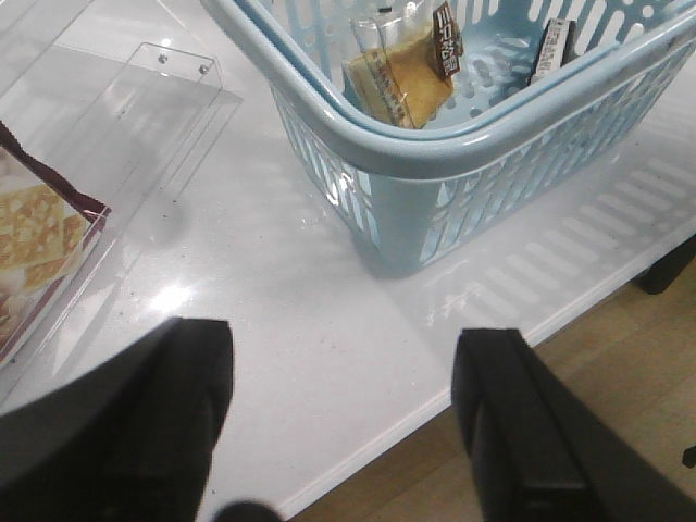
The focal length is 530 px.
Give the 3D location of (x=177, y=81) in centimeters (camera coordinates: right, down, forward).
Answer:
(-16.7, -15.2, 52.4)

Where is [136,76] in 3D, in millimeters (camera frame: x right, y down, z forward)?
(-209, -158, 530)

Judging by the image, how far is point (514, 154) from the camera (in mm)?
302

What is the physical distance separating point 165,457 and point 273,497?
28.5 cm

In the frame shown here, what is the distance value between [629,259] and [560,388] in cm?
35.3

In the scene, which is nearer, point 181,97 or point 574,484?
point 574,484

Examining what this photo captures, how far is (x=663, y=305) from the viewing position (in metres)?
1.11

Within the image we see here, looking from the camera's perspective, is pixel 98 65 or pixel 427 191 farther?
pixel 98 65

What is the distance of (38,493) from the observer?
63 millimetres

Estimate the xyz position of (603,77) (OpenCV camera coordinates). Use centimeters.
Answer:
(12.0, -7.5, 25.3)

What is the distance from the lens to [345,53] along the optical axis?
1.453 feet

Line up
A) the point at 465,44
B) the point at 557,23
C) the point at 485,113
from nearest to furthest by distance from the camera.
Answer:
the point at 485,113, the point at 557,23, the point at 465,44

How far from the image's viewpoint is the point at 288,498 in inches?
12.95

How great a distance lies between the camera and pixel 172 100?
0.51m

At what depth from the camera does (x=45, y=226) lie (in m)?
0.38

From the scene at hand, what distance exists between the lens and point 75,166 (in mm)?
474

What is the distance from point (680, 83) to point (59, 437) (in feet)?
1.83

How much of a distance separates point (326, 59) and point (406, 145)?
234mm

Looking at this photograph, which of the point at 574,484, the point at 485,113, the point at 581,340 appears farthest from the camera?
the point at 581,340

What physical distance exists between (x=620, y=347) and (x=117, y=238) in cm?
99.5

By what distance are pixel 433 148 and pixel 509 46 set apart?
0.34m

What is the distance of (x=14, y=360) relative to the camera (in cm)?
37.9

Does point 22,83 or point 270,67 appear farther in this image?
point 22,83
